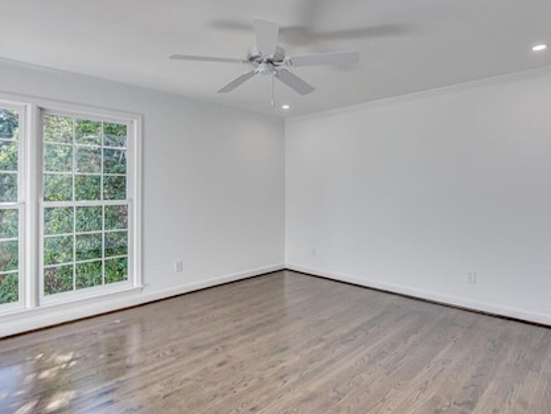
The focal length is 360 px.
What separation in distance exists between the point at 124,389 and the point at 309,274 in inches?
140

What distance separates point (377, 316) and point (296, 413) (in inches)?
73.9

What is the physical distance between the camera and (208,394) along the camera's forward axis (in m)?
2.48

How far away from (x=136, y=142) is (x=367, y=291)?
3.47m

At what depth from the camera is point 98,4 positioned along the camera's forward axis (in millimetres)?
2361

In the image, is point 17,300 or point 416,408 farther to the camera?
point 17,300

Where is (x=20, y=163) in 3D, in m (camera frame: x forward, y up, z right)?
(3.66, 0.44, -2.50)

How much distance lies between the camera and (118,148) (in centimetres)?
430

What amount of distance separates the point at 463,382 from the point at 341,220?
117 inches

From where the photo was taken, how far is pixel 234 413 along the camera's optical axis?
227 cm

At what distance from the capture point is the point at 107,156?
4253mm

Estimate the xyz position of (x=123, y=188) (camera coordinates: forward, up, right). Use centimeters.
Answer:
(438, 23, -180)

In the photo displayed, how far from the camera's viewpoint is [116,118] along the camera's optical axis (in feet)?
13.8

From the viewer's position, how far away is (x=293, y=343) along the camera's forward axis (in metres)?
3.26

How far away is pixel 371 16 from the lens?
8.00 feet

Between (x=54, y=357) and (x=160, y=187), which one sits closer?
(x=54, y=357)

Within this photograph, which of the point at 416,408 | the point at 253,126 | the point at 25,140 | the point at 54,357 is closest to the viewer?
the point at 416,408

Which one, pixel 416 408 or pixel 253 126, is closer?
pixel 416 408

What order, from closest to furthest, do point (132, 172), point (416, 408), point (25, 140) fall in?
point (416, 408)
point (25, 140)
point (132, 172)

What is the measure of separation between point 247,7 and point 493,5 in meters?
1.60

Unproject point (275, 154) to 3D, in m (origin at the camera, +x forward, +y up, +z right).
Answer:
(5.93, 0.88, 0.01)

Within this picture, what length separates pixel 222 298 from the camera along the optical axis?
15.2 feet

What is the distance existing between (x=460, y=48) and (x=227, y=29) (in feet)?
6.34
